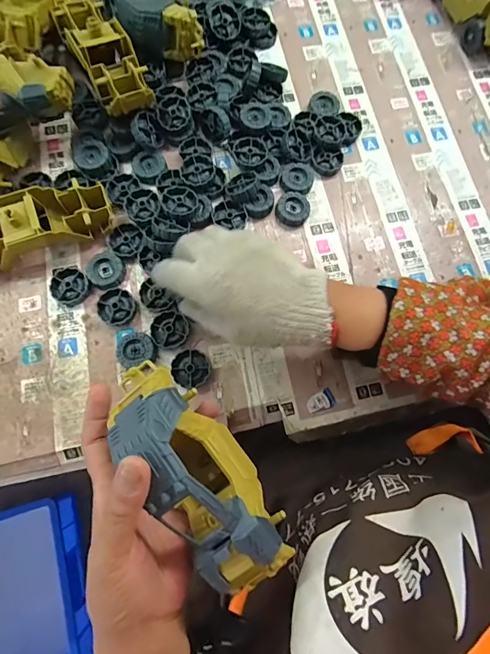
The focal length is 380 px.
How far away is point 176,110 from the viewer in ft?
1.426

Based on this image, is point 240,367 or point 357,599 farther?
point 240,367

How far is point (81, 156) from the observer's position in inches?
17.04

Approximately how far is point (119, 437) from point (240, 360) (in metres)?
0.164

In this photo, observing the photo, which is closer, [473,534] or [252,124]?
[473,534]

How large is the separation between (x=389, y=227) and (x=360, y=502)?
0.986 ft

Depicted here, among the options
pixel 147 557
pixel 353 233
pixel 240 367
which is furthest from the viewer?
pixel 353 233

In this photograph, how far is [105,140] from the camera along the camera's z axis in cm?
44.8

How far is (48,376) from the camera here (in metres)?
0.396

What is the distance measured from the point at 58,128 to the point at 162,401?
1.291ft

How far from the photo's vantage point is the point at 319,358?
399 mm

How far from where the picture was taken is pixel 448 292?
296mm

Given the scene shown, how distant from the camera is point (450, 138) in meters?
0.465

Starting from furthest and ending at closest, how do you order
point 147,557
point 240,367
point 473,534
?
point 240,367, point 147,557, point 473,534

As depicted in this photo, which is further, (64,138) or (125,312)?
(64,138)

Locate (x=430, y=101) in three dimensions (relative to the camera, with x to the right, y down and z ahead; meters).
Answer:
(0.243, -0.296, 0.480)

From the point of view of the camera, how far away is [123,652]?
24.7cm

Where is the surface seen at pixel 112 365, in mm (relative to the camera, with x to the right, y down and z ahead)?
(-134, 39, 394)

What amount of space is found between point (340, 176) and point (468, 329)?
0.258 metres

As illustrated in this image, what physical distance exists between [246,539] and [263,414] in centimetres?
15.6

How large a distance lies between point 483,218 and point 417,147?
0.121 metres

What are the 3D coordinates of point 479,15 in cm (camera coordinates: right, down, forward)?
(30.2, -40.1, 46.5)

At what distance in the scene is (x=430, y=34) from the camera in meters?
0.511
